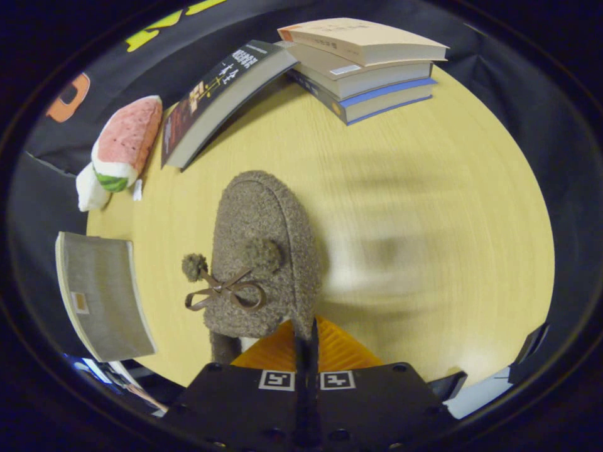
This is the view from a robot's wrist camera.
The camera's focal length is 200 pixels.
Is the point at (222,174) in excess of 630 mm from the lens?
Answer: no
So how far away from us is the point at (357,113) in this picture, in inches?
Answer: 8.0 in
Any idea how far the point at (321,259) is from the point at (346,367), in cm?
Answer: 13.1 cm
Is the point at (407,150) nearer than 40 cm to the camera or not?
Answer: yes
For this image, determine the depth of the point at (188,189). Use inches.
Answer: 10.8 in
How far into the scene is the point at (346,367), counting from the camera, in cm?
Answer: 7.3 cm
